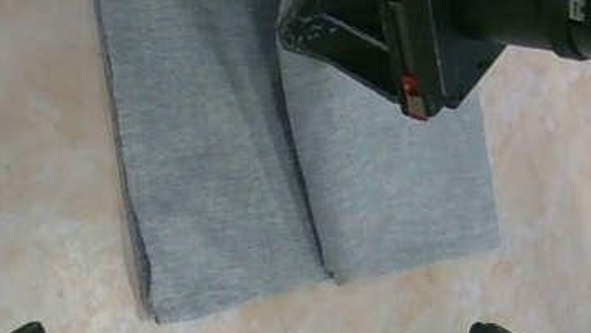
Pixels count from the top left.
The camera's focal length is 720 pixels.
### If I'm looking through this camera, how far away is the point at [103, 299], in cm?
Looks like 30.6 centimeters.

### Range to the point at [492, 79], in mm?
Somewhere near 508 millimeters.

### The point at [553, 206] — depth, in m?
About 0.549 meters from the camera.

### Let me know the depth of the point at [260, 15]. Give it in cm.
The depth is 37.5 centimeters.

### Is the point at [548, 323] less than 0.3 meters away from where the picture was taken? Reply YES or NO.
NO

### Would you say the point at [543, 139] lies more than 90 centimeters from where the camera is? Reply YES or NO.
NO

